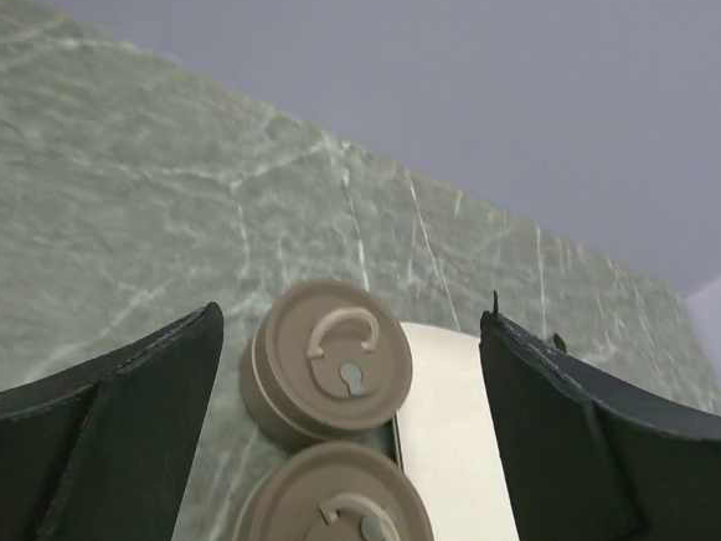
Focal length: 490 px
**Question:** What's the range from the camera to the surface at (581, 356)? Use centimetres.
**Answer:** about 60.1 cm

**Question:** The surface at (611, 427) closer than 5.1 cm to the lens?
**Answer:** no

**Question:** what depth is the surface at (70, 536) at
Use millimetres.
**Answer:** about 80 mm

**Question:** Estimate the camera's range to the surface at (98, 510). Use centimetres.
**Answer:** about 8.6 cm

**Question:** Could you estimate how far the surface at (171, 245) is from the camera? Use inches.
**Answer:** about 15.9 in

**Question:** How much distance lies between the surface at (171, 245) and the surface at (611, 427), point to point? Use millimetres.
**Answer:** about 388 mm

